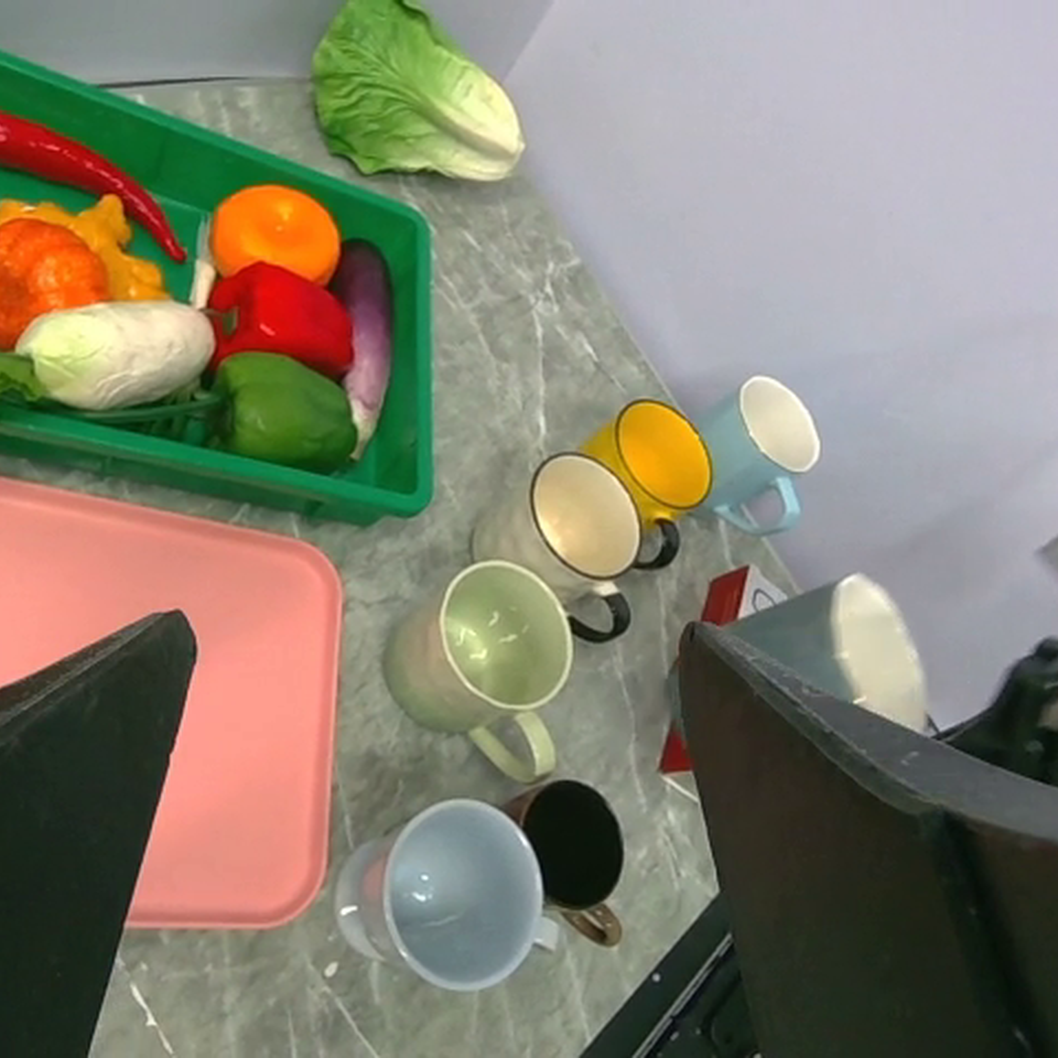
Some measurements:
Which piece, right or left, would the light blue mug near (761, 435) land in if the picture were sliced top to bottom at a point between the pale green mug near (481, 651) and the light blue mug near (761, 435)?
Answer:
Right
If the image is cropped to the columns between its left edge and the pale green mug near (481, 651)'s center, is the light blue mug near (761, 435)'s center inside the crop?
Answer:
No
